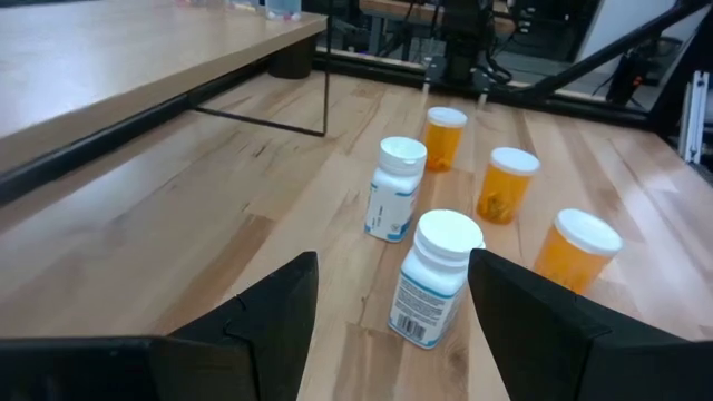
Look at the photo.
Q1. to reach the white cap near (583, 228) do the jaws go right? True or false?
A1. True.

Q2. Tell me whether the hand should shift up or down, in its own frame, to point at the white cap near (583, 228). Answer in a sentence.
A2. In the end effector's frame, the vertical direction toward the white cap near (583, 228) is down.

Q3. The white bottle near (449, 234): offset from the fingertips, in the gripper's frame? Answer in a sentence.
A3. Go 4.2 centimetres right, 3.3 centimetres down and 9.5 centimetres forward.

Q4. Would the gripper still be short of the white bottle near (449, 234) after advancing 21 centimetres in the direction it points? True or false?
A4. False.

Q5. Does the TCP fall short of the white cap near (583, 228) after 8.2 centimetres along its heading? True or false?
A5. True.

